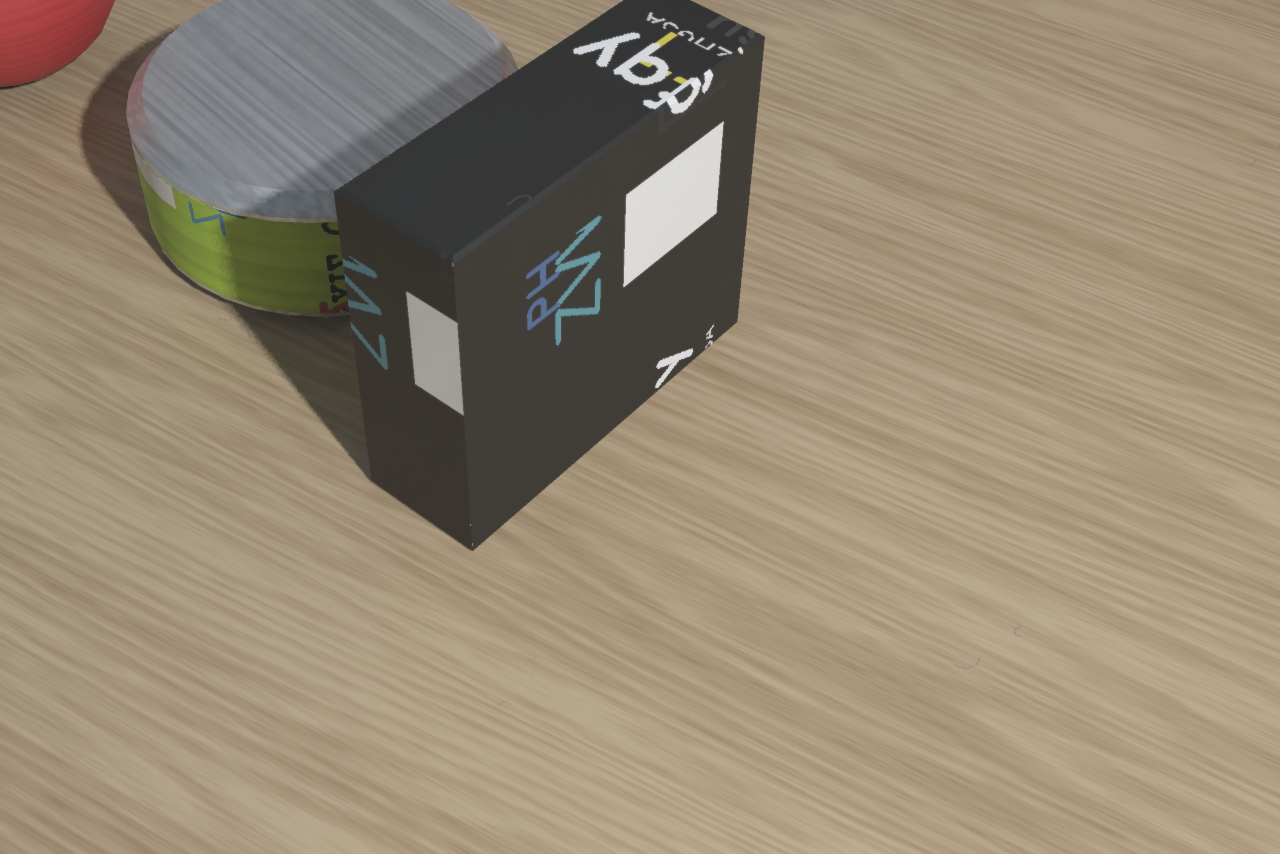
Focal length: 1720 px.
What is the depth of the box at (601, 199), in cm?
32.1
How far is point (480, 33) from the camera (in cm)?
38.4
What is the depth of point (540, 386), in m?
0.317
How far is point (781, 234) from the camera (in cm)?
39.4
